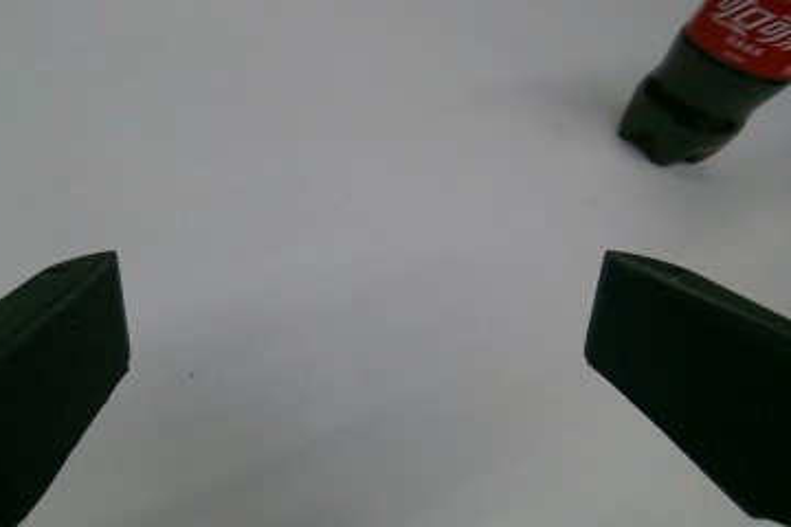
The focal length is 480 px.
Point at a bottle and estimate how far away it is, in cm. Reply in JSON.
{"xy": [721, 73], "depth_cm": 25.2}
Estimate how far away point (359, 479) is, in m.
0.163
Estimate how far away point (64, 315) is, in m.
0.073
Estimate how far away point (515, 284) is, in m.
0.225
